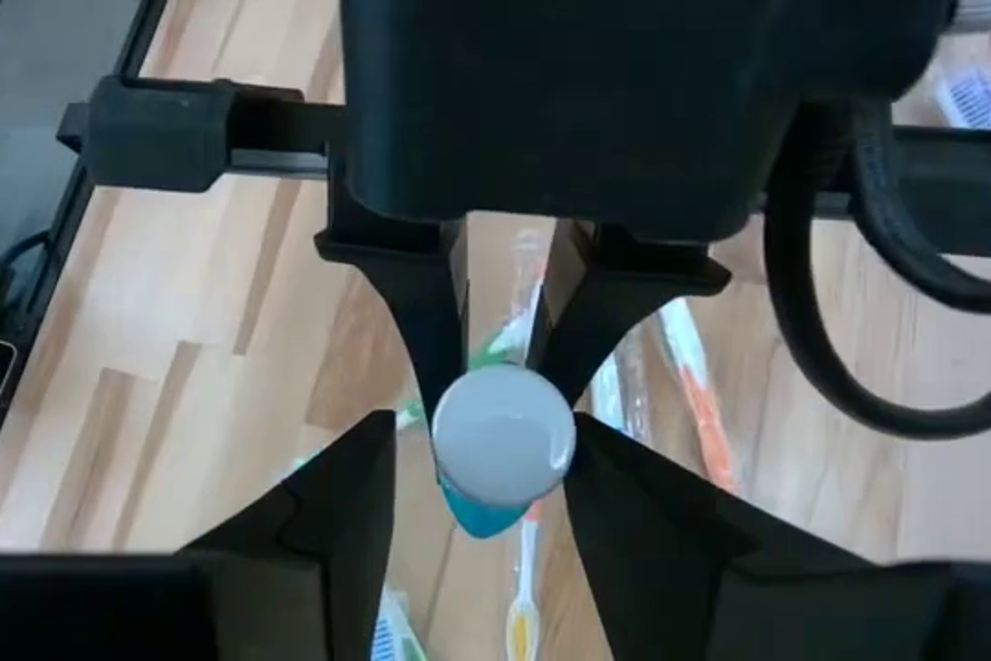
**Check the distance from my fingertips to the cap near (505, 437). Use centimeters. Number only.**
1.8

